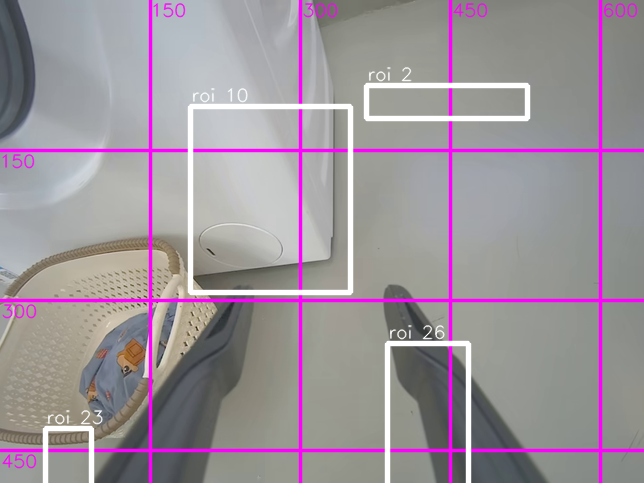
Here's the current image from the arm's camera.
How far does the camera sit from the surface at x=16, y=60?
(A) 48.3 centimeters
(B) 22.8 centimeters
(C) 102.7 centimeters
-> (B) 22.8 centimeters
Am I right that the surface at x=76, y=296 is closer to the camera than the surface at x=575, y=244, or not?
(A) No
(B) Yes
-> (A) No
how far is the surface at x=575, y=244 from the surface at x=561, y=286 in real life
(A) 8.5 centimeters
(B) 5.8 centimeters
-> (B) 5.8 centimeters
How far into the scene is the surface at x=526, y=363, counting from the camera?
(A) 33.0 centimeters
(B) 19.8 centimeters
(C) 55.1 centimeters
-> (A) 33.0 centimeters
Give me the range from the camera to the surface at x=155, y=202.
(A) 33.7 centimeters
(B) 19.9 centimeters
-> (A) 33.7 centimeters
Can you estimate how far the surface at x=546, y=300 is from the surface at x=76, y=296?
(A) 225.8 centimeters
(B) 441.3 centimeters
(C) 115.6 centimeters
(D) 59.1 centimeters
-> (D) 59.1 centimeters
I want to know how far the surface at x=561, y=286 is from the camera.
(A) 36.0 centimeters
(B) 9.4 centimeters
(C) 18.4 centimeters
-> (A) 36.0 centimeters
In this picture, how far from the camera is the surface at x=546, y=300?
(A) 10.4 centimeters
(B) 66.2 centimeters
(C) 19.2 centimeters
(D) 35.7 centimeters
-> (D) 35.7 centimeters
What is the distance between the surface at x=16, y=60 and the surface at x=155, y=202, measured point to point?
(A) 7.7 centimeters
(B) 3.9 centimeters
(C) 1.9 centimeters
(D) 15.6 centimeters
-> (D) 15.6 centimeters
